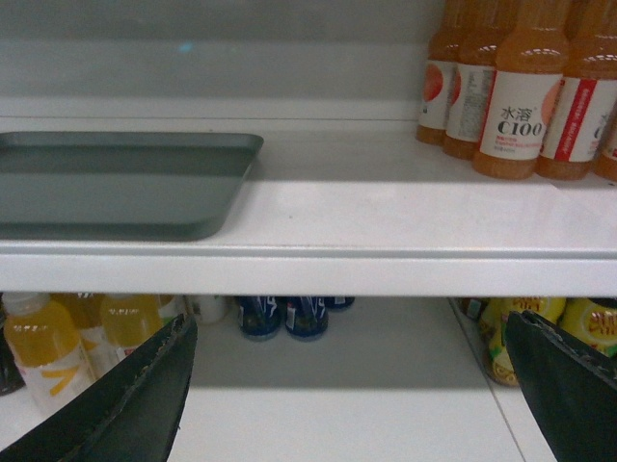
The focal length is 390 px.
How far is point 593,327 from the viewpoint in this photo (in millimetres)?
453

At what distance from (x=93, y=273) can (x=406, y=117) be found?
484 millimetres

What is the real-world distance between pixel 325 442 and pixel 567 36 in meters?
0.531

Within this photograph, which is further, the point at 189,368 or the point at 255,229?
the point at 255,229

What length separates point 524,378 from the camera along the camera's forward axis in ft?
0.307

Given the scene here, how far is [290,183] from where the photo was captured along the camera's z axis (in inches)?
15.98

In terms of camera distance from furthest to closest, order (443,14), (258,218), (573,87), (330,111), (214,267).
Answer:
(330,111), (443,14), (573,87), (258,218), (214,267)

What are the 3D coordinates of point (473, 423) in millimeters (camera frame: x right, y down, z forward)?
(207, 244, 503)

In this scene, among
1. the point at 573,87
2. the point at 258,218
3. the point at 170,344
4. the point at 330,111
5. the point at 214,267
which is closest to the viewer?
the point at 170,344

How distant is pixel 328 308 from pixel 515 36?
0.472m

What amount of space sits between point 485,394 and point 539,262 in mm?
332

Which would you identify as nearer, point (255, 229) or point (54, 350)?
point (255, 229)

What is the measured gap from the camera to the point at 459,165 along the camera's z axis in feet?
1.539

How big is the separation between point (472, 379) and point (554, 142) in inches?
13.59

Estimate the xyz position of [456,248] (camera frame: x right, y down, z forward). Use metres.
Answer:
(0.108, 0.008, 0.295)

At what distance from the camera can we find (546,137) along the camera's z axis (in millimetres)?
428

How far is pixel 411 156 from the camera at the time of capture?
49.5 cm

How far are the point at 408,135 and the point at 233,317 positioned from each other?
418mm

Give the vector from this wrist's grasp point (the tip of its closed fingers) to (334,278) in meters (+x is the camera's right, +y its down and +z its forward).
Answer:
(0.004, 0.007, 0.189)

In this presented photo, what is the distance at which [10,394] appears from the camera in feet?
1.744

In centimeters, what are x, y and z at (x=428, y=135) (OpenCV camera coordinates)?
(15.8, -14.6, 54.1)

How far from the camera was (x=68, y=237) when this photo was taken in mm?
291

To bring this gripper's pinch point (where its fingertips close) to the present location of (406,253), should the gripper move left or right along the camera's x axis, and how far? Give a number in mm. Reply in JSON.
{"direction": "right", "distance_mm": 60}

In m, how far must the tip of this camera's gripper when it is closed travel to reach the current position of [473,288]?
0.222

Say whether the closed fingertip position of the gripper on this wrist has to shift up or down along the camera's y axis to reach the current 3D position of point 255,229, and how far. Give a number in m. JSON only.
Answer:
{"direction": "up", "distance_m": 0.030}

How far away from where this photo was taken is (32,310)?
42.7 cm

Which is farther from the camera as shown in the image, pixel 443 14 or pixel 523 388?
pixel 443 14
